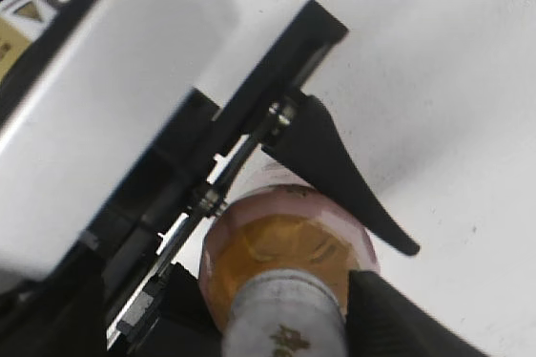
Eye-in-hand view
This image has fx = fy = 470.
Prompt: Is the bottle at pixel column 282, row 250 beyond where the jaws end up after a 41mm advance along their pointing direction?
Response: No.

Prompt: From the hand camera, give the bottle at pixel column 282, row 250's vertical offset from the gripper centerline. (in millimetres) Number only. Positive means down.
Response: -5

Prompt: Is the bottle at pixel column 282, row 250 located on the left relative to the gripper in this image?
Response: No.

Prompt: For alignment with the white-grey cap at pixel column 284, row 347, what lateral step should the arm take, in millimetres? Number only. Count right as positive.
Response: +12

